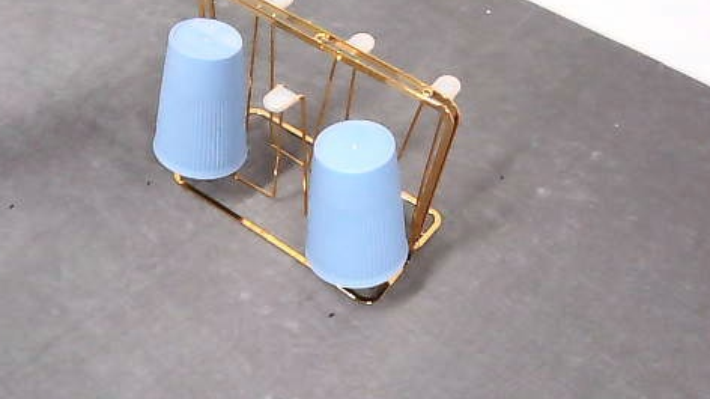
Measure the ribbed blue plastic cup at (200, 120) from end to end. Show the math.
Physical size: about 11.9 cm
Endpoints: (200, 18), (200, 178)
Size in the image = 178 - 18 = 160 px
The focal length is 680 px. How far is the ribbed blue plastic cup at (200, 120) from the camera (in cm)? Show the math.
Depth = focal length * physical size / size in the image = 680 * 11.9 / 160 = 50.6 cm
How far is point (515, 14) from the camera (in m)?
0.799
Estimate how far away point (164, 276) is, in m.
0.568
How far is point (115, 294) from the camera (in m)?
0.555
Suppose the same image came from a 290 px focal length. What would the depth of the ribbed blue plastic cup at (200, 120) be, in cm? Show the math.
Depth = focal length * physical size / size in the image = 290 * 11.9 / 160 = 21.6 cm
